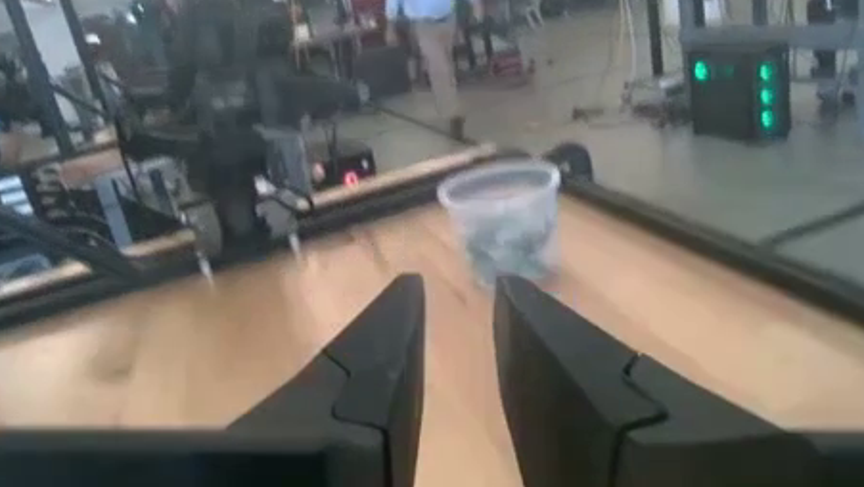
How much does the wrist need to advance for the fingertips to be even with the cup (metres)? Leave out the unit.
Answer:
0.369
